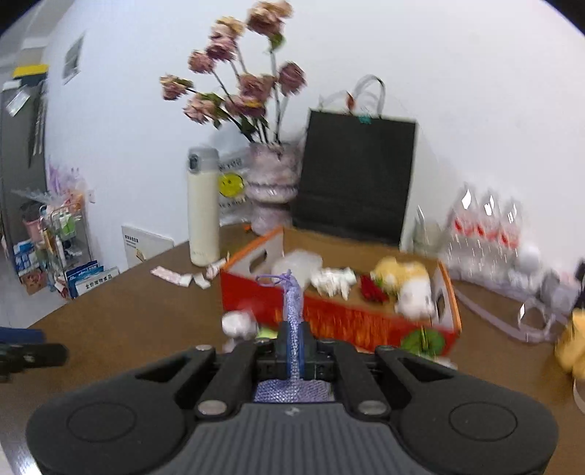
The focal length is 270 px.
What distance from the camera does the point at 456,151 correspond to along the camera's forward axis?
518mm

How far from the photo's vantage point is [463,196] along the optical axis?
1.757ft

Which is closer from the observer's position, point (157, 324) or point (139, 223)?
point (157, 324)

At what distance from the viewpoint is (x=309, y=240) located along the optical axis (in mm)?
550

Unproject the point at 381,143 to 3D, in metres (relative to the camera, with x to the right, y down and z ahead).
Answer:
(0.182, -0.250, 0.504)

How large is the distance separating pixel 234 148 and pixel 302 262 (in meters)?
0.49

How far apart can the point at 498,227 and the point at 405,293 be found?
1.088 ft

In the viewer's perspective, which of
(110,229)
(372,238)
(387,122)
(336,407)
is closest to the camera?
(336,407)

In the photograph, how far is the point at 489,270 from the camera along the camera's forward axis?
55.4 centimetres

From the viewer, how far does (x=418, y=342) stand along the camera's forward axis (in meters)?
0.30

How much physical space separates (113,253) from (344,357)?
1.64m

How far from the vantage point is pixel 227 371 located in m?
0.07

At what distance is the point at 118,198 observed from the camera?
1136 mm

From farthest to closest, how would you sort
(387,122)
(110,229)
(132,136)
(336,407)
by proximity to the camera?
(110,229)
(132,136)
(387,122)
(336,407)

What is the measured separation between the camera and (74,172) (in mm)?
1279

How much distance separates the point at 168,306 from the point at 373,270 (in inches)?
14.92

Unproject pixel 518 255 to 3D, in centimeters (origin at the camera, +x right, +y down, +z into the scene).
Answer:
(53.7, -2.1, 48.8)

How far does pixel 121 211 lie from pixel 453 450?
1467mm

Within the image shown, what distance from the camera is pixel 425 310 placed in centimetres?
39.2

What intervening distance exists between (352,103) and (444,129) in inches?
8.97

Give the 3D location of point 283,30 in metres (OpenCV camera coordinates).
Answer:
(-0.029, -0.650, 0.547)

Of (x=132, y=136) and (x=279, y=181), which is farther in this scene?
(x=132, y=136)

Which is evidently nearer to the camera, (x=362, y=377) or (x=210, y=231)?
(x=362, y=377)
